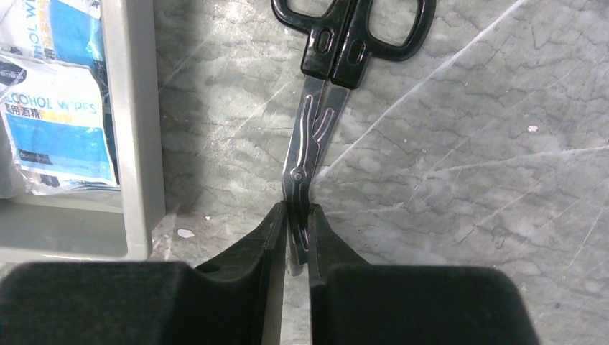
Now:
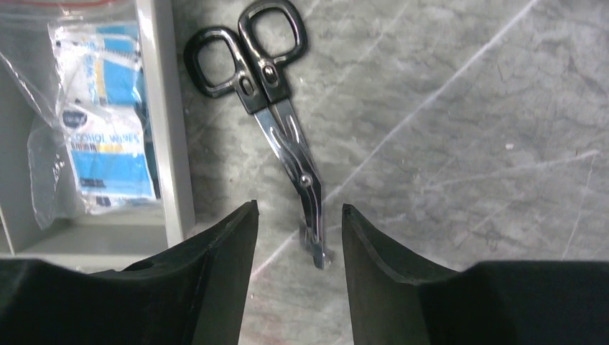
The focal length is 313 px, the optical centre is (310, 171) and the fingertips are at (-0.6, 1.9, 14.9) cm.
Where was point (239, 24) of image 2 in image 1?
out of view
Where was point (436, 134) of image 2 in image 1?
[447, 110]
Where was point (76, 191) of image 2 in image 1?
[13, 165]
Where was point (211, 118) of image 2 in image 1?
[169, 75]
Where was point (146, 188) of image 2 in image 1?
[104, 171]
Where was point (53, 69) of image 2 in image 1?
out of view
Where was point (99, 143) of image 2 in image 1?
[43, 108]
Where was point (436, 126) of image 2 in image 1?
[448, 99]
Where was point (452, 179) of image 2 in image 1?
[461, 164]
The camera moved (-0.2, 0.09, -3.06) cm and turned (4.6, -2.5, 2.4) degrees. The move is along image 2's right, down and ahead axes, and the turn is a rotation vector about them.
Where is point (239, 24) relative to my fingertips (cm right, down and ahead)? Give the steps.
In image 1: out of view, so can't triangulate
Depth by eye ≈ 15.3 cm
Right of the camera = (x - centre x) · depth / focal length = (239 - 310) · 15.3 / 313 = -3.5 cm
Down from the camera = (y - centre y) · depth / focal length = (24 - 171) · 15.3 / 313 = -7.2 cm
Offset = (right, down, depth) - fingertips = (-3.5, -7.2, 15.3) - (-0.6, 1.9, 14.9) = (-2.9, -9.1, 0.4) cm
Would the fingertips close on that exact spot? no
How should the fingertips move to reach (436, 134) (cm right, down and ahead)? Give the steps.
In image 1: (447, 110)
Lens distortion: small
Corrected for the turn = (447, 110) rotated by (-4.6, 2.5, -2.4) degrees = (459, 129)
Disparity in x = 459 - 436 = 23 px
Pixels from centre = 459 - 310 = 149 px
Depth = (focal length · move right - pixels from centre · move ahead) / disparity = (313 · (-0.2) - 149 · (-3.06)) / 23 = (-62.6 - (-455.94)) / 23 = 393.34 / 23 = 17.1 cm
Right of the camera = (x - centre x) · depth / focal length = (436 - 310) · 17.1 / 313 = 6.9 cm
Down from the camera = (y - centre y) · depth / focal length = (134 - 171) · 17.1 / 313 = -2.0 cm
Offset = (right, down, depth) - fingertips = (6.9, -2.0, 17.1) - (-0.6, 1.9, 14.9) = (7.5, -3.9, 2.2) cm
Would the fingertips close on that exact spot? no
